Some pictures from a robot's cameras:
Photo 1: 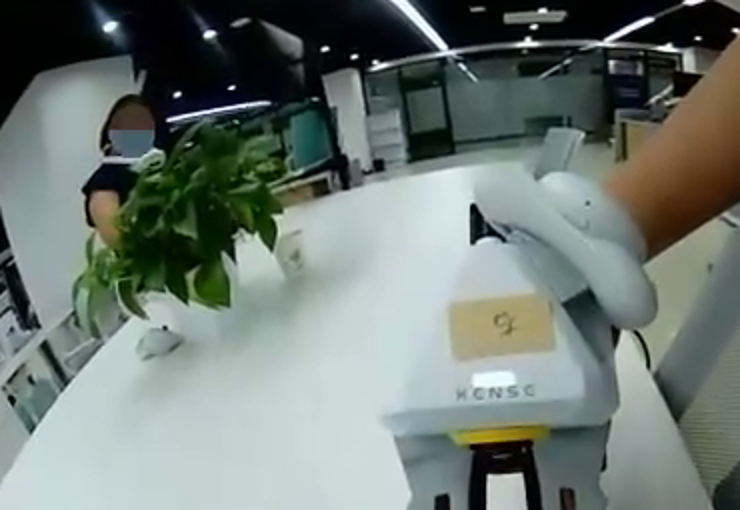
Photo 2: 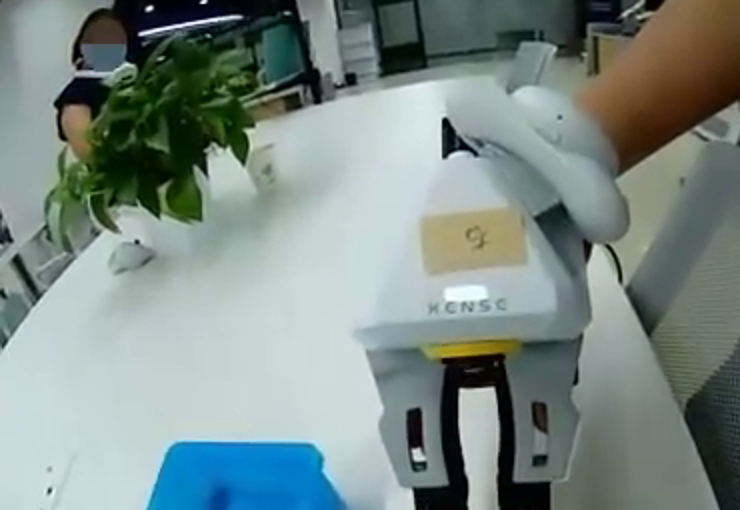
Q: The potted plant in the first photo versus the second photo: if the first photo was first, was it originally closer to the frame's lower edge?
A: yes
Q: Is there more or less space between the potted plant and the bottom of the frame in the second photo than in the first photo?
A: more
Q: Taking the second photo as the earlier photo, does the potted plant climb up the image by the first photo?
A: no
